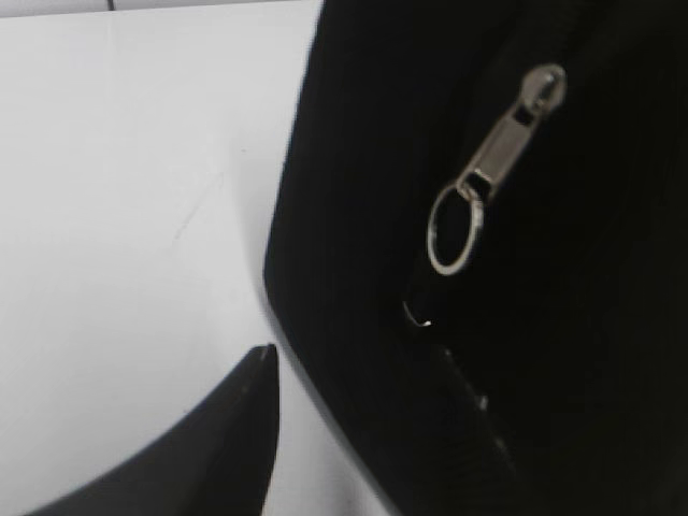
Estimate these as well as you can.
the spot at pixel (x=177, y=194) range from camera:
27.3 centimeters
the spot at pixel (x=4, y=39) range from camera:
35.3 centimeters
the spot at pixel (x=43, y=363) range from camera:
19.9 centimeters
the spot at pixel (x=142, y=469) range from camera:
7.0 centimeters
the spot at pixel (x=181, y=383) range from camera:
20.2 centimeters
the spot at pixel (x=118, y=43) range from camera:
36.4 centimeters
